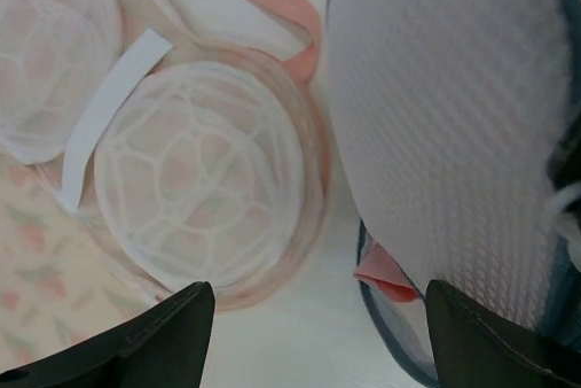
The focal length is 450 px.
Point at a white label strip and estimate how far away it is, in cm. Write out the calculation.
Location: (109, 103)
Opposite edges: (58, 198), (155, 31)
Apparent size = sqrt((155 - 58)^2 + (198 - 31)^2) = 193 px
Physical size: about 13.8 cm
Depth = focal length * physical size / apparent size = 450 * 13.8 / 193 = 32.2 cm
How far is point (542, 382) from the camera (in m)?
0.072
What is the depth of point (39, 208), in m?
0.350
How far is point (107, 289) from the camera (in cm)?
33.7
